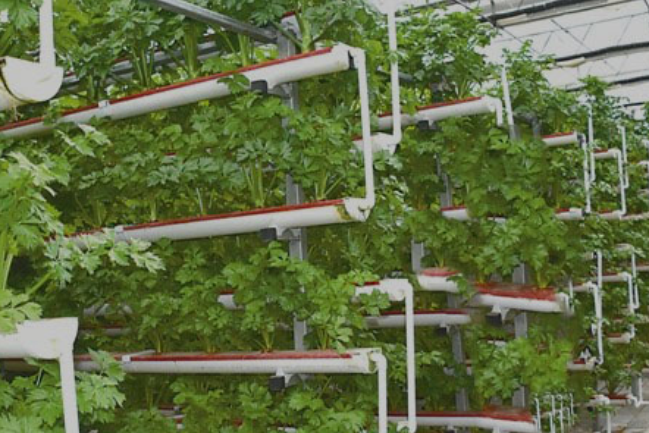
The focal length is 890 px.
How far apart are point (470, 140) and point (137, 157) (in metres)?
2.21

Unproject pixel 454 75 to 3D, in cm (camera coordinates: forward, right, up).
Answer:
(552, 78, 85)

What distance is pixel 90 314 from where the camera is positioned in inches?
187

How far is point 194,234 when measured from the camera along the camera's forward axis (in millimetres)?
4090

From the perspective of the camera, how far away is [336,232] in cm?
459

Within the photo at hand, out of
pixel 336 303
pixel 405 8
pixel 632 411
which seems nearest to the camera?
pixel 336 303

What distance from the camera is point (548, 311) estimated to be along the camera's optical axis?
18.3ft

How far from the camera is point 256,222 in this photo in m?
3.92

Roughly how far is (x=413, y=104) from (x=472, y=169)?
25.8 inches

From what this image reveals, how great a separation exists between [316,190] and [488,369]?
1.70 meters

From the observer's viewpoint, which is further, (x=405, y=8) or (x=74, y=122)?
(x=405, y=8)

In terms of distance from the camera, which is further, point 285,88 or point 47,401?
point 285,88

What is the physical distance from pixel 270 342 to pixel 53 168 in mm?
1931

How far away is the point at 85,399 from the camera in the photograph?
243 cm

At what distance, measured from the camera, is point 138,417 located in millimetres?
4317

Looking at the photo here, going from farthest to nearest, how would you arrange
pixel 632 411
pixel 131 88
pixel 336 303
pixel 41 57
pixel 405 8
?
pixel 632 411, pixel 405 8, pixel 131 88, pixel 336 303, pixel 41 57

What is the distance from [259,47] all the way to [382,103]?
0.75 m

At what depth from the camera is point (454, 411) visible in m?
5.25

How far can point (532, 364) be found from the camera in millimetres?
5112

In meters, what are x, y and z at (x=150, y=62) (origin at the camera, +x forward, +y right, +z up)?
(4.56, -0.90, 0.79)

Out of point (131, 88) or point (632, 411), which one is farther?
point (632, 411)

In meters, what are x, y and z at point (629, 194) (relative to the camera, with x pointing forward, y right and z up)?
(9.76, 3.22, 0.23)

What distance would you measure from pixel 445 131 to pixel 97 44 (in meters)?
2.15
